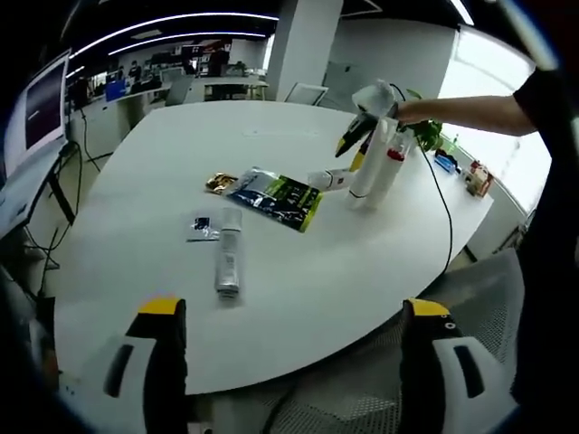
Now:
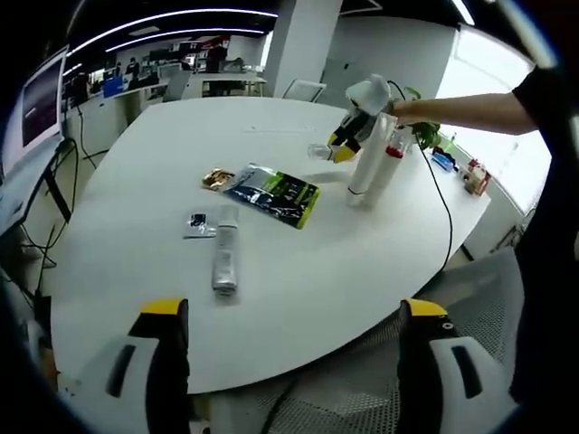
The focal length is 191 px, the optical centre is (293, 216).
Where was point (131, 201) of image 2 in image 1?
[135, 204]
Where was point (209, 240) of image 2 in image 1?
[212, 243]
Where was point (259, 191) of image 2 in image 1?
[262, 195]
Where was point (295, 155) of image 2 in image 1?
[297, 158]
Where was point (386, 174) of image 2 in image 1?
[388, 176]
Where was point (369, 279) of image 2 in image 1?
[371, 282]
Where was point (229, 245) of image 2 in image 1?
[232, 248]
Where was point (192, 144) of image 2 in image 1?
[195, 148]
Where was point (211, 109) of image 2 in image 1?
[213, 113]
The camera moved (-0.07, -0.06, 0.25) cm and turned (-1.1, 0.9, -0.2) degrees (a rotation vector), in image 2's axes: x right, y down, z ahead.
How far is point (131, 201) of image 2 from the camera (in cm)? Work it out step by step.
Match in image 1: (135, 204)
Lens distortion: too large to triangulate
Estimated depth ~ 25.6 cm
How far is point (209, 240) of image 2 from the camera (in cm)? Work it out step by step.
Match in image 1: (212, 243)
Lens distortion: too large to triangulate
Estimated depth ~ 24.7 cm
